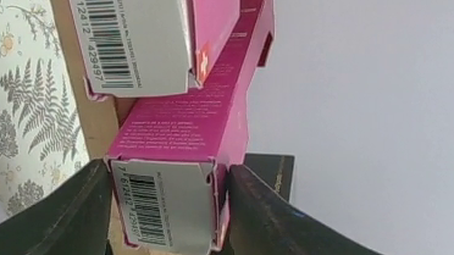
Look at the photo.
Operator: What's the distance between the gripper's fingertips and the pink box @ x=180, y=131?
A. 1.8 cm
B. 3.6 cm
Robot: A.
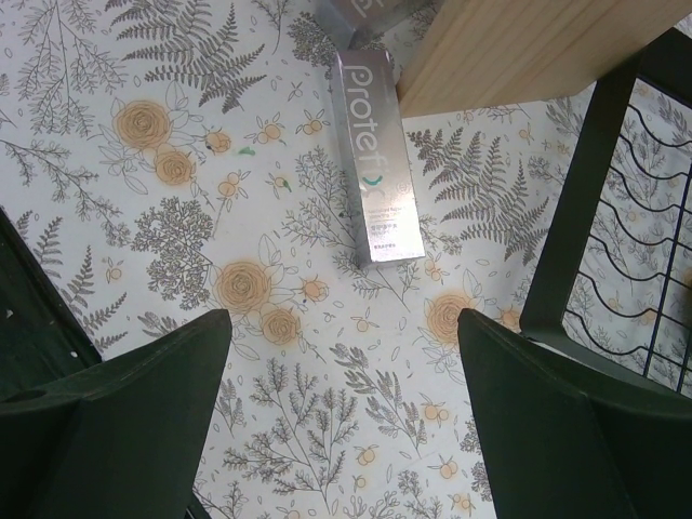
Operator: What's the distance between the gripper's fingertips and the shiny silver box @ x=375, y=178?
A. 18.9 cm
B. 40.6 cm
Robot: A.
